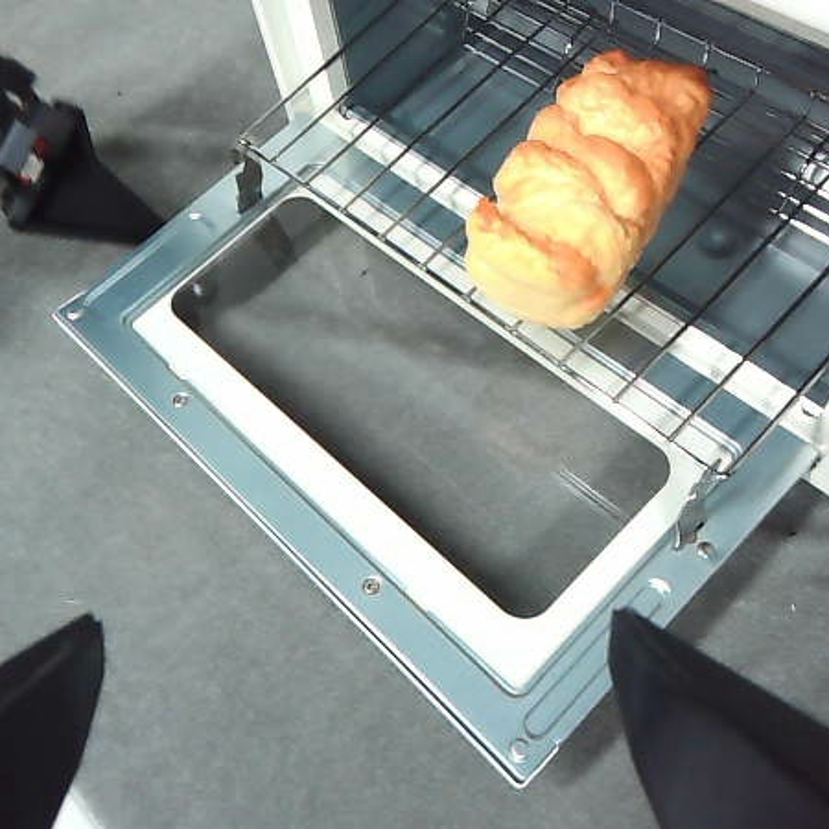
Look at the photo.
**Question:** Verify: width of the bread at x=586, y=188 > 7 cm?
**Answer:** No

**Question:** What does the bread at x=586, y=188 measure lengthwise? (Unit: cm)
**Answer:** 10.4

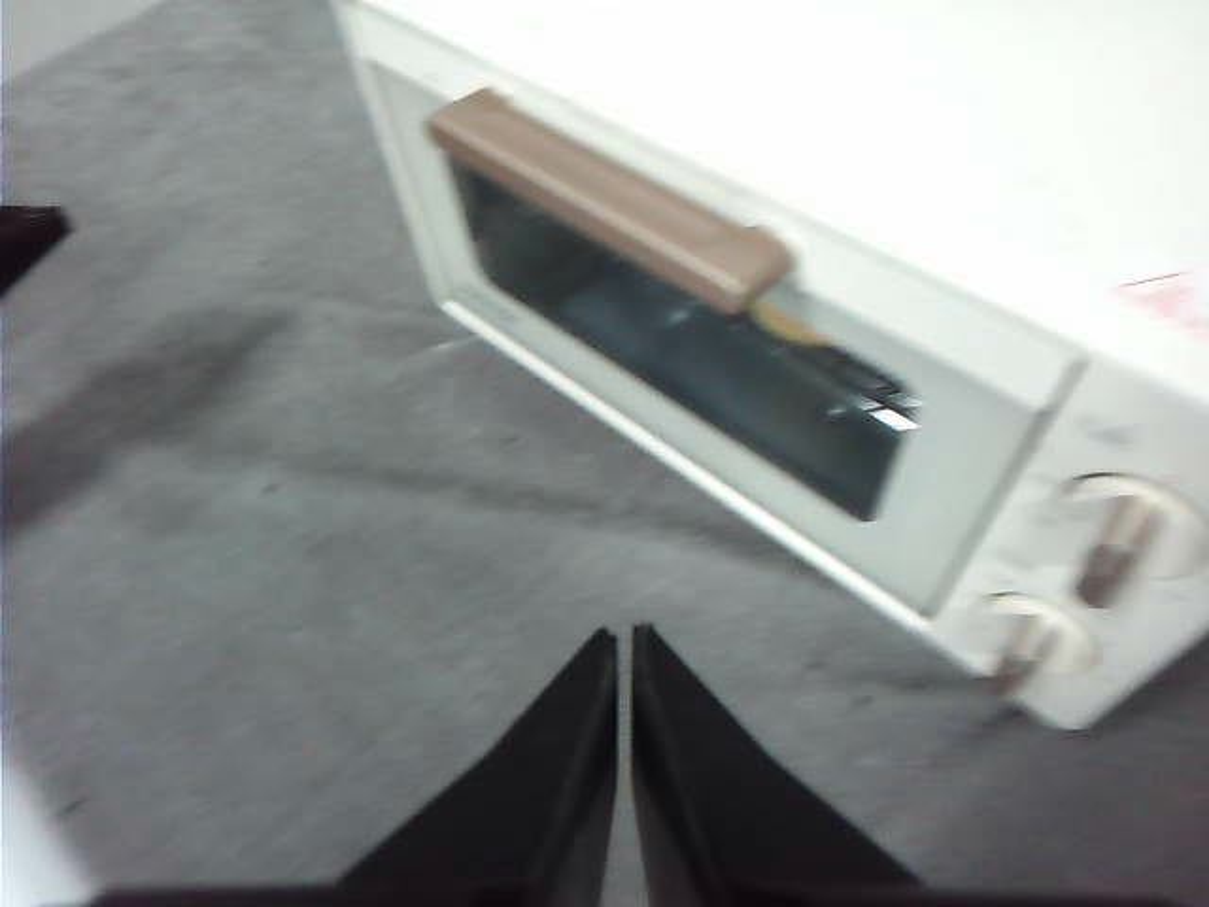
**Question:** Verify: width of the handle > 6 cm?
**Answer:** No

